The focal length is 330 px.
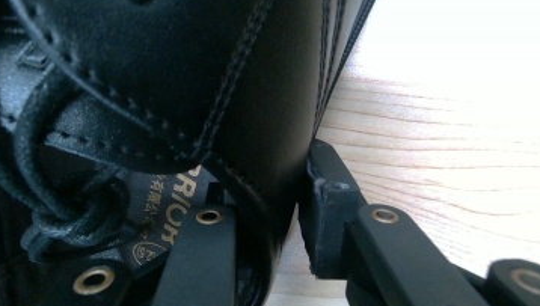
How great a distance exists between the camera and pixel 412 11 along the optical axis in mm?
117

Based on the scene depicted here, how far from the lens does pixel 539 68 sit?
4.37 inches

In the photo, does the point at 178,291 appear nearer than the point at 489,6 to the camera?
Yes

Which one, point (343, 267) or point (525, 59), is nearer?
point (343, 267)

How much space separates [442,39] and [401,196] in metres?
0.060

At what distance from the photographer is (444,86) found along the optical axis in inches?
4.72

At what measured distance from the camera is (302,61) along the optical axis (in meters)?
0.067

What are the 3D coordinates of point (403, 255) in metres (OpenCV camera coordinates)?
(0.025, 0.019, 0.063)

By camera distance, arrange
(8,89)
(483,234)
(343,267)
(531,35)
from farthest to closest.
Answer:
(483,234) > (531,35) > (343,267) > (8,89)

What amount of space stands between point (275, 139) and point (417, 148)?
80 millimetres

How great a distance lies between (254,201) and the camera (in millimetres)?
70

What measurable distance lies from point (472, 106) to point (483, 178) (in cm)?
2.7

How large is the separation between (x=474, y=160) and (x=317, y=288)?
0.086 meters

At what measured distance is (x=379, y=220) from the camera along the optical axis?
7.3 cm

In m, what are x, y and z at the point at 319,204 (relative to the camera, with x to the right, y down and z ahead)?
(0.011, 0.012, 0.077)

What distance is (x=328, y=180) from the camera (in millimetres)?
79

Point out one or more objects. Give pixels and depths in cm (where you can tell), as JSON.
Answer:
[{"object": "leather", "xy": [287, 103], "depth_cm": 6.8}, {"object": "insole label", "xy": [159, 219]}]

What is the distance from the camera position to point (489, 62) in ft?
0.375
